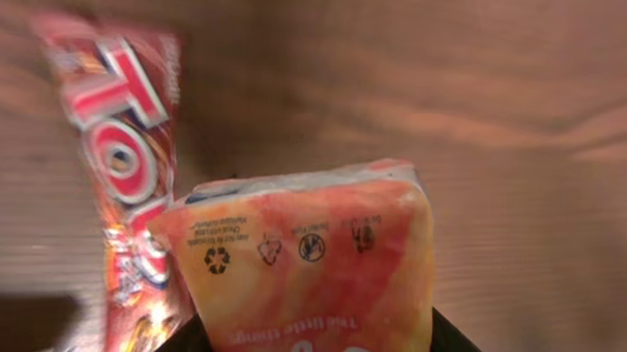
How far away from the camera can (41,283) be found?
0.16 metres

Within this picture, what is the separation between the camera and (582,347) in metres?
0.27

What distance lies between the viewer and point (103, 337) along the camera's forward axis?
0.17 m

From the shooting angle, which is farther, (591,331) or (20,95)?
(591,331)

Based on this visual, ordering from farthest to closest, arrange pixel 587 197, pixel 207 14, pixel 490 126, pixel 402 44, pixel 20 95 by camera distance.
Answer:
pixel 587 197 → pixel 490 126 → pixel 402 44 → pixel 207 14 → pixel 20 95

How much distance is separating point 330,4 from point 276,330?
6.76 inches

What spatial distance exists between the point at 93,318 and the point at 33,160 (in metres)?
0.07

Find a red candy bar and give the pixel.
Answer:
(126,167)

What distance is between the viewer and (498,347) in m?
0.24

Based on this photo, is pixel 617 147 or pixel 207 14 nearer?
pixel 207 14

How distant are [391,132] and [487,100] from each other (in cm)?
6.8

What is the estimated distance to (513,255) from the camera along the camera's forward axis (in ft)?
0.80

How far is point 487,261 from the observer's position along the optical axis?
0.23m

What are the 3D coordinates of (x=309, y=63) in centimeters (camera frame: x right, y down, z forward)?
(-0.2, -5.4, 19.6)

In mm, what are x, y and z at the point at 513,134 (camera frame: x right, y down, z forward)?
(120, -25, 241)

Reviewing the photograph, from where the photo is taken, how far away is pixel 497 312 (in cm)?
23.9

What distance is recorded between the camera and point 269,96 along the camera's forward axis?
0.620 feet

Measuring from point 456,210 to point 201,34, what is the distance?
16.1cm
